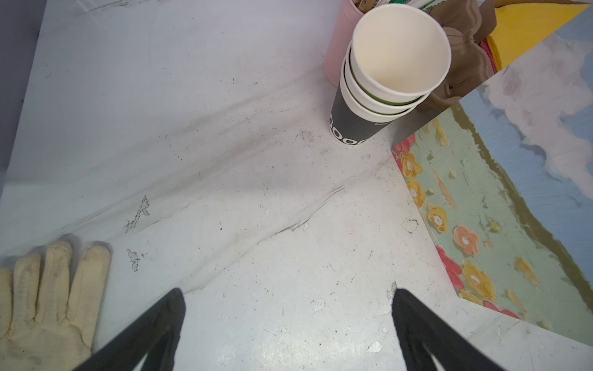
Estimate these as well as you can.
the pinkish straw cup near 349,14 in-plane gripper correction: Right 7.0 cm, then up 14.1 cm
TCP approach distance the pinkish straw cup near 349,14: 22.9 cm
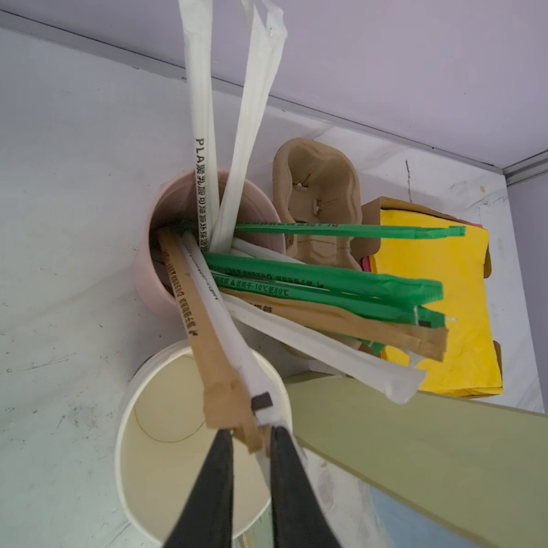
TCP approach distance the pinkish cup near 253,200: 15.7 cm
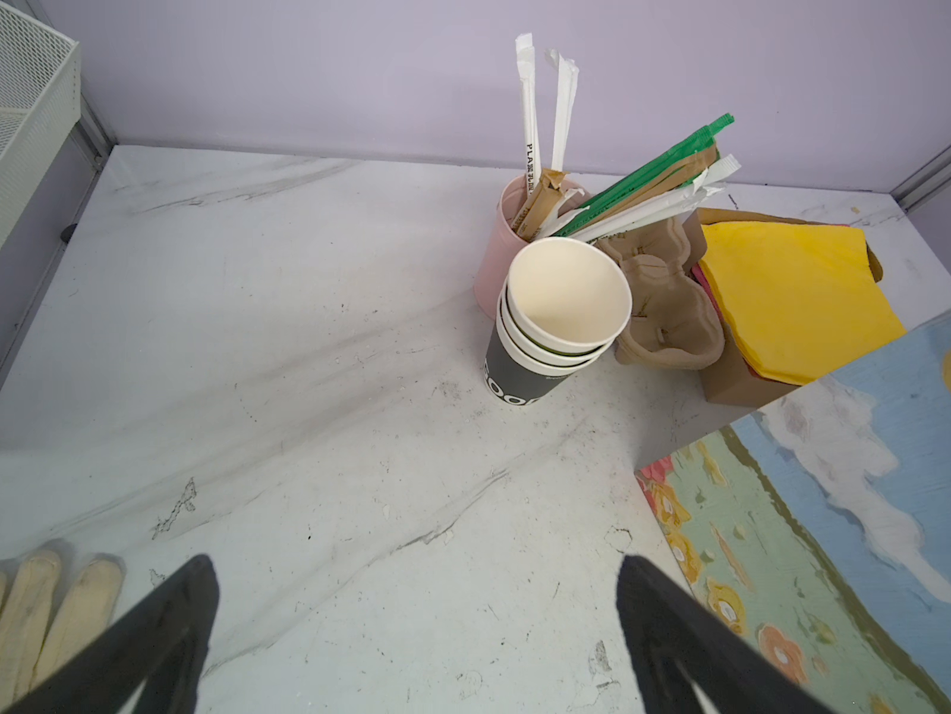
TCP approach distance the cardboard box near 731,385: 27.3 cm
